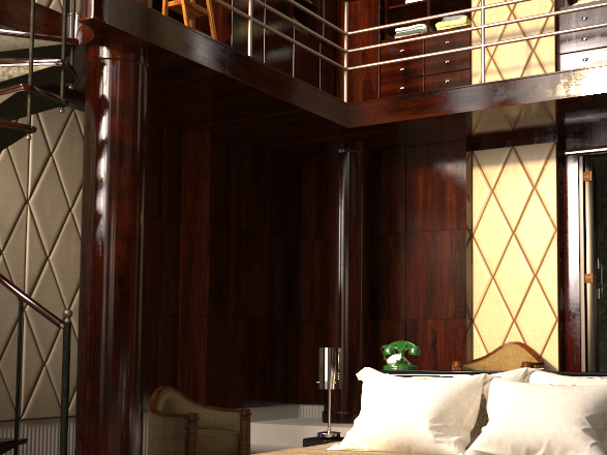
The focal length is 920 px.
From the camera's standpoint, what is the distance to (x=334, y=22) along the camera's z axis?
7093mm

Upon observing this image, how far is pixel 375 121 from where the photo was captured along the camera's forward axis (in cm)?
589

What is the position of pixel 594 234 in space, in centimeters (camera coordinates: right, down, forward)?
(194, 4, 599)

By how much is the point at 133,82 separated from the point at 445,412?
2.37 m

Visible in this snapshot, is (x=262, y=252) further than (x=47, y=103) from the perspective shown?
Yes

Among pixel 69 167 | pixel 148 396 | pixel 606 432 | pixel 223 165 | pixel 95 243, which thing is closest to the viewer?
pixel 606 432

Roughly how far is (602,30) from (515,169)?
105 cm

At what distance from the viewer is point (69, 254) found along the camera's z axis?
5356 millimetres

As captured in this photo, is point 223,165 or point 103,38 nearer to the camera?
point 103,38

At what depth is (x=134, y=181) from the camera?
177 inches

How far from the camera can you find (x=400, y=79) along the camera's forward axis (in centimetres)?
676

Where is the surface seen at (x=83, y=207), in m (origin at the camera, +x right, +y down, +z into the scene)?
(-1.04, -0.09, 4.50)

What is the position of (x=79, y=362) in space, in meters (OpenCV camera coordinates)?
(-1.05, 0.64, 4.39)

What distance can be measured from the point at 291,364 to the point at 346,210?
1.25m

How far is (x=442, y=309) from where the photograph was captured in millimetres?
6170

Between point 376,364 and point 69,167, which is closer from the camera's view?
point 69,167

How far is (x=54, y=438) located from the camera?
5.18m

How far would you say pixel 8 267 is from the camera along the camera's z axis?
16.4ft

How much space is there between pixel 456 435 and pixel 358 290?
10.4 ft

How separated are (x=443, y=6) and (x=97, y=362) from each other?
157 inches

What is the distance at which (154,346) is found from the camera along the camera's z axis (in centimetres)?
586

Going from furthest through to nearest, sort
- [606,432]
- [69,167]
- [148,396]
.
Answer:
[148,396], [69,167], [606,432]

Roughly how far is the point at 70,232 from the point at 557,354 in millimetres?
3091
